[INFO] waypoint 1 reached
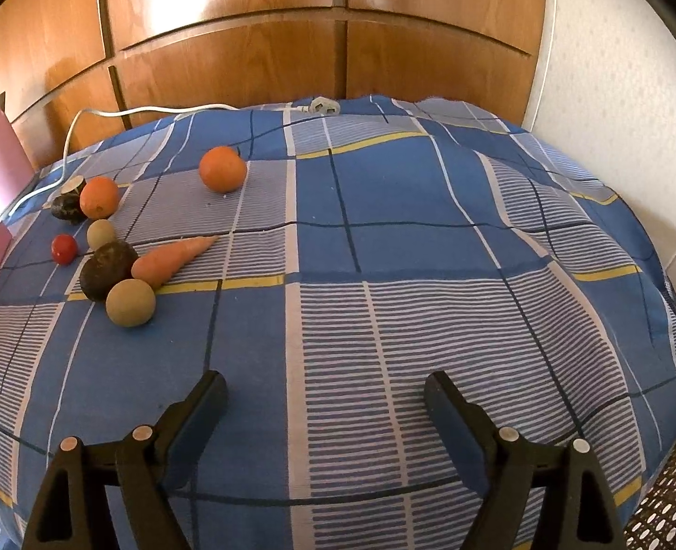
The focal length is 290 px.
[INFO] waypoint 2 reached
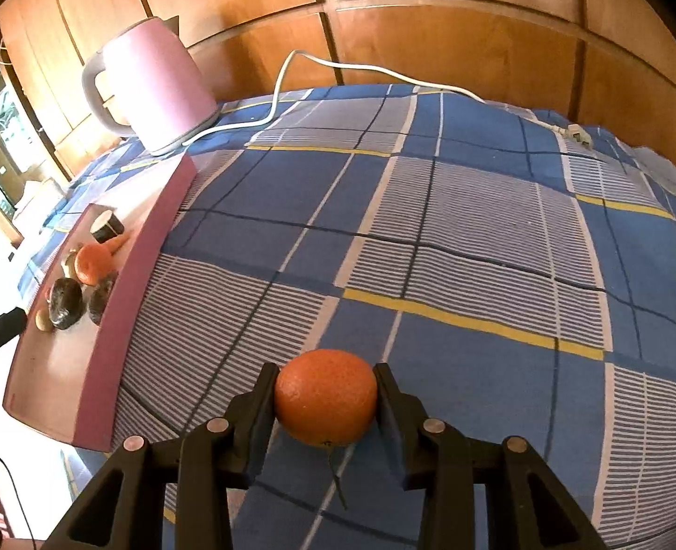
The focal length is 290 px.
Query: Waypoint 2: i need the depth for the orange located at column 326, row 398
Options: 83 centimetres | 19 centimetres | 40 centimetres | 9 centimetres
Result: 9 centimetres
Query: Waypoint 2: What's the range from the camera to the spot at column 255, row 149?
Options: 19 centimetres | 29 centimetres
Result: 29 centimetres
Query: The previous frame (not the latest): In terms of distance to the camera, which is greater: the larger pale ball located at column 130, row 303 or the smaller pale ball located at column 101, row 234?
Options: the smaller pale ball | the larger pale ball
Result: the smaller pale ball
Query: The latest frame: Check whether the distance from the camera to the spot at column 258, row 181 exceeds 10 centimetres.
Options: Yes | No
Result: Yes
